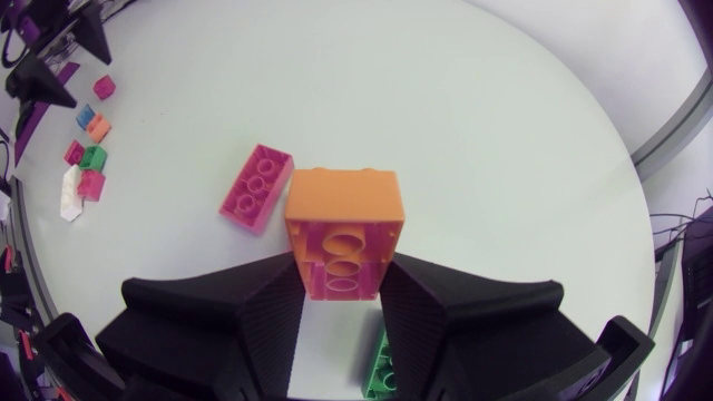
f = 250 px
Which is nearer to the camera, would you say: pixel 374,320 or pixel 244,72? pixel 374,320
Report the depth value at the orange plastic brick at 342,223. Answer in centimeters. 7.0
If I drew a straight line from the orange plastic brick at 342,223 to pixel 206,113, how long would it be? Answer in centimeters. 23.6
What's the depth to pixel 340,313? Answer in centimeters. 16.3
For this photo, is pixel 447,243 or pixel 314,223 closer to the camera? pixel 314,223
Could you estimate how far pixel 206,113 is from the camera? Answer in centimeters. 23.2
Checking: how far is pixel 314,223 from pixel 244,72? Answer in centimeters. 26.2
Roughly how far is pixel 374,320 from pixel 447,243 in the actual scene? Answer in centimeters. 8.2
